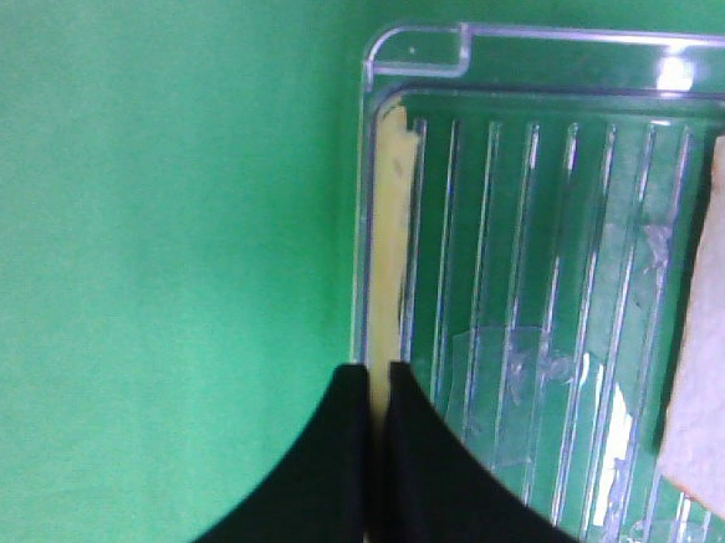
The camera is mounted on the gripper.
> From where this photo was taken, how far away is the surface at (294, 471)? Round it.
3 in
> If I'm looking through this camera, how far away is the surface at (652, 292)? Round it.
8 in
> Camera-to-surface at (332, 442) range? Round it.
3 in
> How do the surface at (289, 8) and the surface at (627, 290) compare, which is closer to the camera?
The surface at (289, 8)
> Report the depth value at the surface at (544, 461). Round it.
8 in
